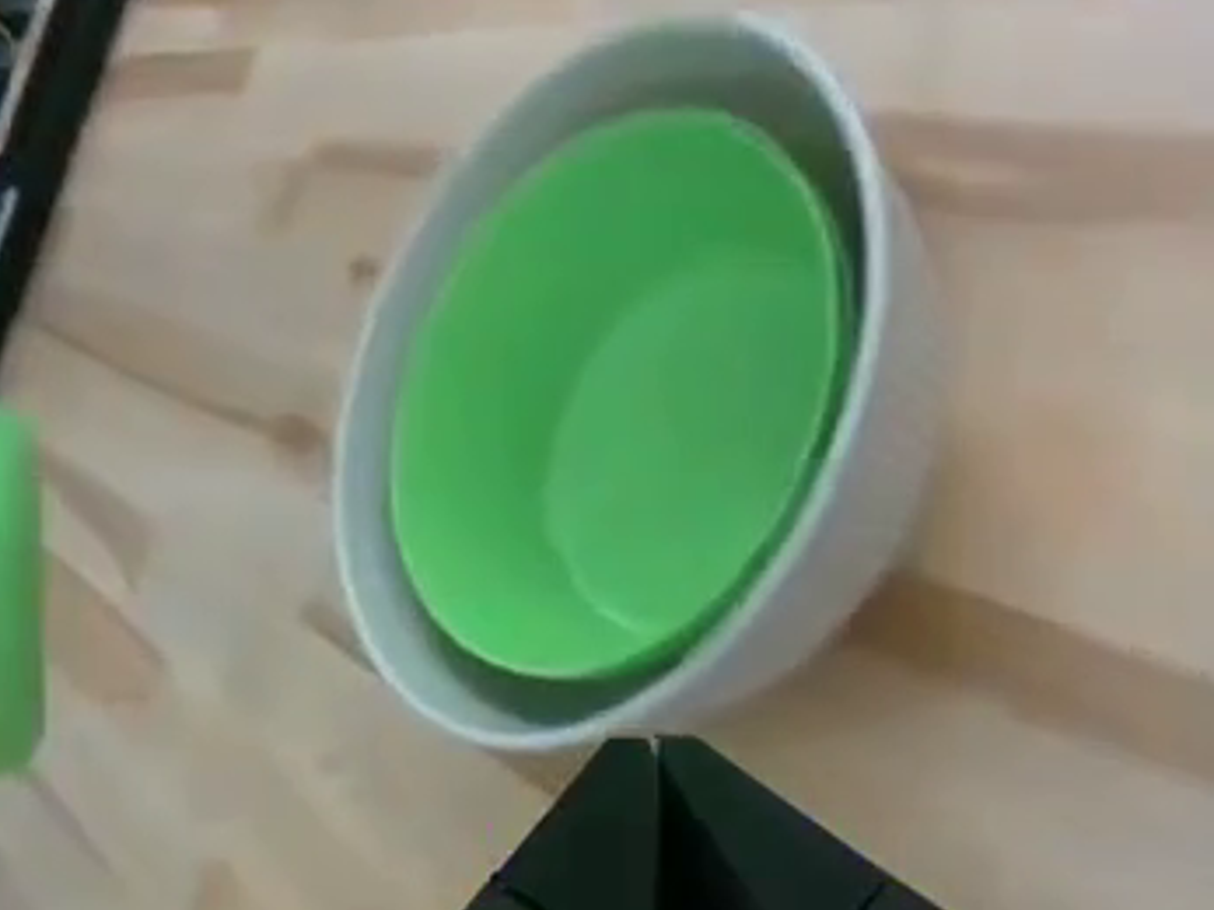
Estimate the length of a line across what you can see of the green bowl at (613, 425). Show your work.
Real span: about 11.9 cm
Edges: (487, 659), (753, 126)
Apparent span = sqrt((753 - 487)^2 + (659 - 126)^2) = 596 px
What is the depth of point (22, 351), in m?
0.66
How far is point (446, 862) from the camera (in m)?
0.33
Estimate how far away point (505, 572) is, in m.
0.27
